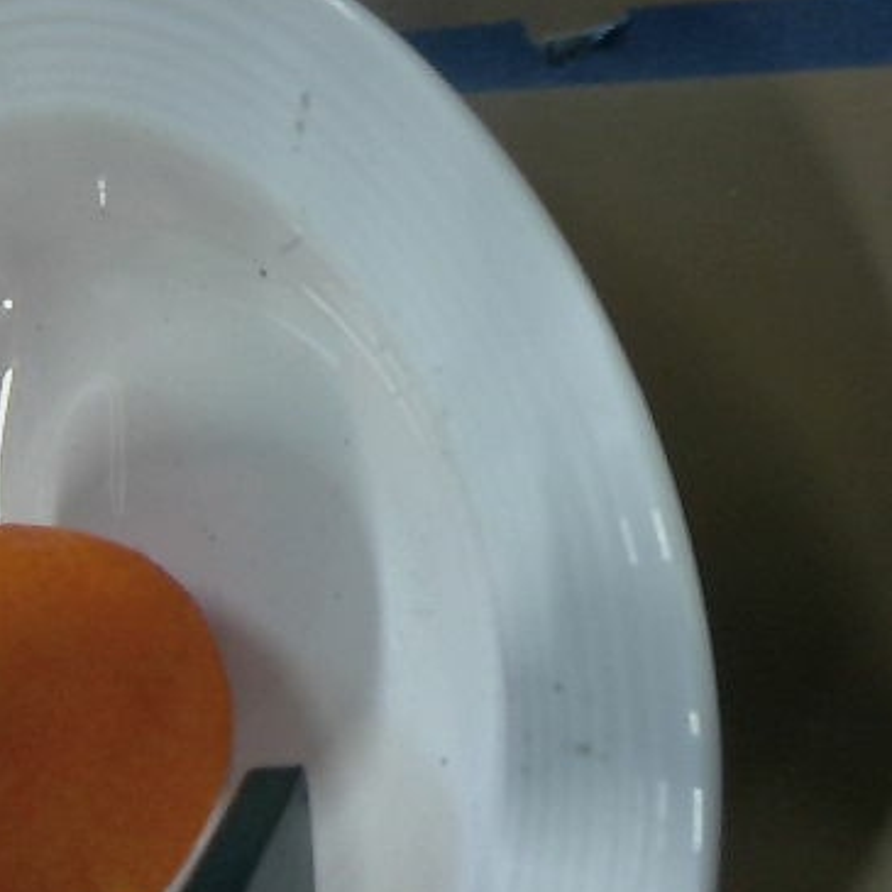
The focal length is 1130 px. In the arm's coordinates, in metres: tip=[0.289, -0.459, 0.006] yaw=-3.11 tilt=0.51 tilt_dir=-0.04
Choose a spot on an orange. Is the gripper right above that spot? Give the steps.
Orange: at (8, 712)
Where the gripper would land: (650, 793)
Gap right in the image ~ -0.079 m
Gap up in the image ~ 0.012 m
Image right, in the arm's axes = (cos(yaw), sin(yaw)) = (cos(-3.11), sin(-3.11)) = (-1.000, -0.032)
Image up, in the arm's axes = (-sin(yaw), cos(yaw)) = (0.032, -1.000)
Move = gap right * image right + gap up * image up = -0.079 * (-1.000, -0.032) + 0.012 * (0.032, -1.000) = (0.079, -0.009) m
New position = tip + move = (0.289, -0.459) + (0.079, -0.009) = (0.368, -0.468) m
Distance to move = sqrt(0.079**2 + (-0.009)**2) = 0.080 m
Lined up (within 0.02 m)? 0.080 >= 0.02, so no
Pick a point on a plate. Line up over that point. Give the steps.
Plate: at (160, 265)
Where the gripper would land: (650, 793)
Gap right in the image ~ -0.080 m
Gap up in the image ~ 0.077 m
Image right, in the arm's axes = (cos(yaw), sin(yaw)) = (cos(-3.11), sin(-3.11)) = (-1.000, -0.032)
Image up, in the arm's axes = (-sin(yaw), cos(yaw)) = (0.032, -1.000)
Move = gap right * image right + gap up * image up = -0.080 * (-1.000, -0.032) + 0.077 * (0.032, -1.000) = (0.082, -0.074) m
New position = tip + move = (0.289, -0.459) + (0.082, -0.074) = (0.371, -0.533) m
Distance to move = sqrt(0.082**2 + (-0.074)**2) = 0.110 m
Lined up before the move (within 0.02 m)? 0.110 >= 0.02, so no
